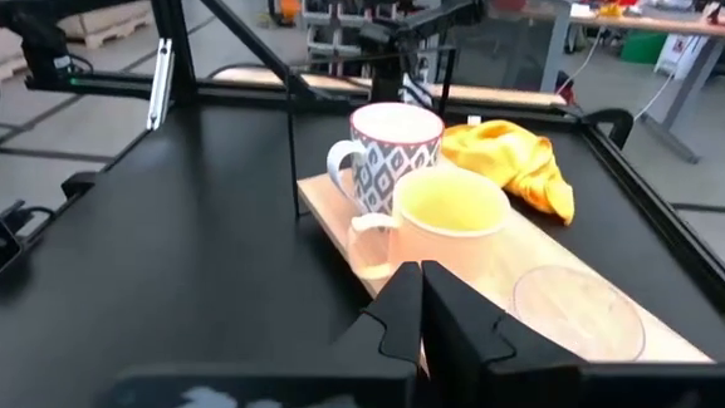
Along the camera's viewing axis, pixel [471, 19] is 23.7 in out.
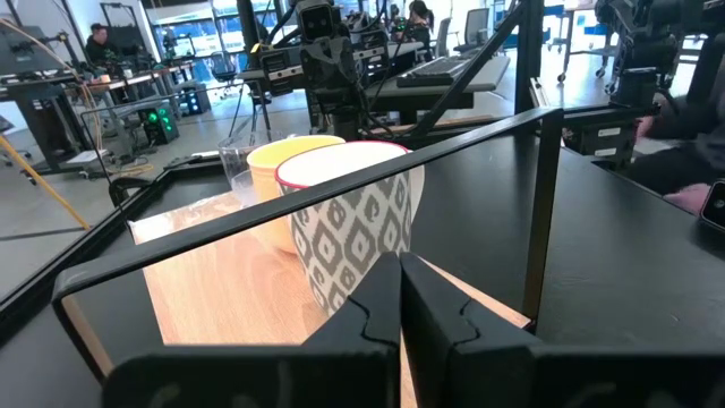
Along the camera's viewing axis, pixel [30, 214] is 122.4 in out.
